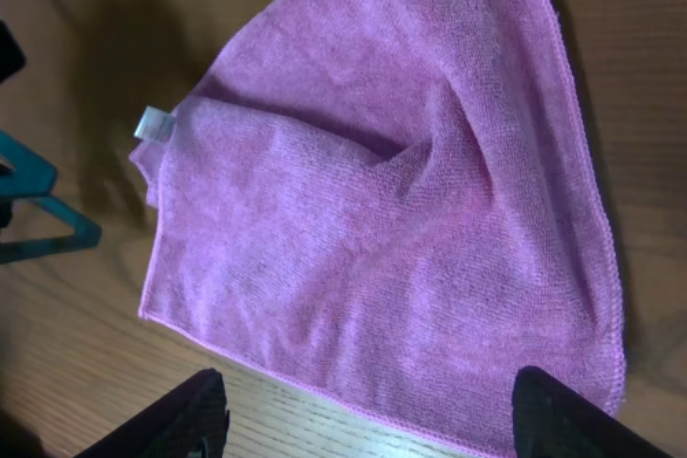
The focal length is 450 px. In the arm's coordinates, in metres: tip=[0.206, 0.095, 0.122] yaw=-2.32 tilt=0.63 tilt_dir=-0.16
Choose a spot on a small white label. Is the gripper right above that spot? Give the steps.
Small white label: at (155, 125)
Spot straight below the gripper: (467, 331)
Offset right in the picture ≈ -0.182 m
Offset up in the picture ≈ 0.118 m
Picture right, in the arm's axes = (cos(yaw), sin(yaw)) = (cos(-2.32), sin(-2.32)) = (-0.681, -0.732)
Picture up, in the arm's axes = (-sin(yaw), cos(yaw)) = (0.732, -0.681)
Move = offset right × picture right + offset up × picture up = -0.182 × (-0.681, -0.732) + 0.118 × (0.732, -0.681) = (0.210, 0.053) m
New position = tip + move = (0.206, 0.095) + (0.210, 0.053) = (0.416, 0.148) m
Length of the move = √(0.210² + 0.053²) = 0.217 m
Lined up (within 0.02 m)? 0.217 ≥ 0.02, so no
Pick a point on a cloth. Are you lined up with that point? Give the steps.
Cloth: at (384, 262)
Spot straight below the gripper: (467, 331)
Offset right in the picture ≈ -0.043 m
Offset up in the picture ≈ 0.033 m
Picture right, in the arm's axes = (cos(yaw), sin(yaw)) = (cos(-2.32), sin(-2.32)) = (-0.681, -0.732)
Picture up, in the arm's axes = (-sin(yaw), cos(yaw)) = (0.732, -0.681)
Move = offset right × picture right + offset up × picture up = -0.043 × (-0.681, -0.732) + 0.033 × (0.732, -0.681) = (0.053, 0.009) m
New position = tip + move = (0.206, 0.095) + (0.053, 0.009) = (0.259, 0.104) m
Length of the move = √(0.053² + 0.009²) = 0.054 m
Lined up (within 0.02 m)? 0.054 ≥ 0.02, so no
